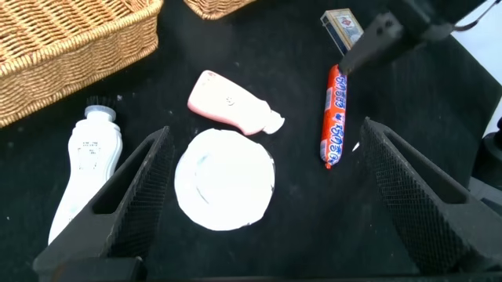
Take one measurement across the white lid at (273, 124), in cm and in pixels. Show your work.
Actual size: about 2.7 cm
Endpoints: (270, 133), (278, 113)
Size in the image = sqrt((278 - 270)^2 + (133 - 113)^2) = 22 px
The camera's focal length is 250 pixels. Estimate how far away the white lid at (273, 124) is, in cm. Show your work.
Depth = focal length * actual size / size in the image = 250 * 2.7 / 22 = 30.7 cm
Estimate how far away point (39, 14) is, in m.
0.273
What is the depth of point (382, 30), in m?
0.247
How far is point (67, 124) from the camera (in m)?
0.249
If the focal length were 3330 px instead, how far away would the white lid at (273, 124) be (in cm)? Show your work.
Depth = focal length * actual size / size in the image = 3330 * 2.7 / 22 = 408.7 cm
